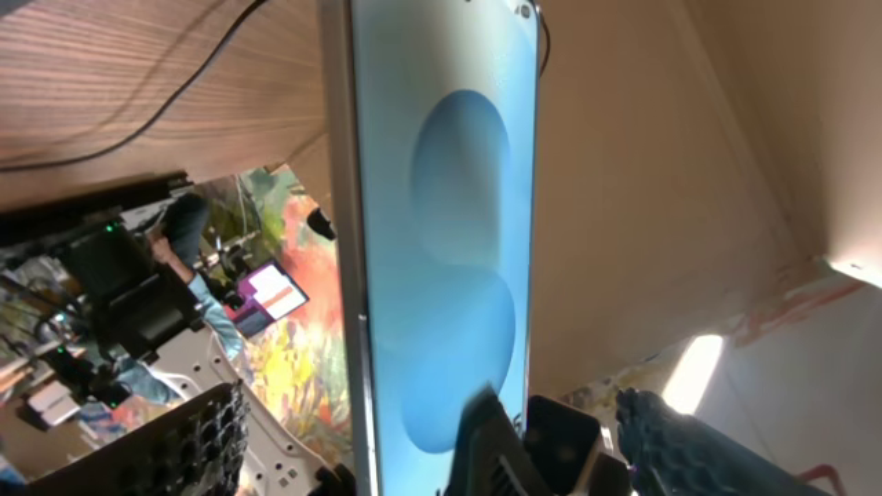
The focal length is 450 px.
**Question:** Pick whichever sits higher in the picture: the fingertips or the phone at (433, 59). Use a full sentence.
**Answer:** In the picture, the phone at (433, 59) appears higher than the fingertips.

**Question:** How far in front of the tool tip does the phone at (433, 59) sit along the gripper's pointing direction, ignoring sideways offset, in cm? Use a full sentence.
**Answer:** The forward offset of the phone at (433, 59) from the gripper's fingertips along the approach axis is 2.9 cm.

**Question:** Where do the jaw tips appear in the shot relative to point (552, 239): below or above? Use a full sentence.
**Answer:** In the shot, the jaw tips are below point (552, 239).

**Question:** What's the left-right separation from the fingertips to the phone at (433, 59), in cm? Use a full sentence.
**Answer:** The off-center distance of the phone at (433, 59) from the gripper centerline is 0.1 cm to the left.

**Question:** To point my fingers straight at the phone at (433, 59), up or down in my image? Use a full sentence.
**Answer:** For the fingers to point right at the phone at (433, 59), the wrist-cam view says move up.

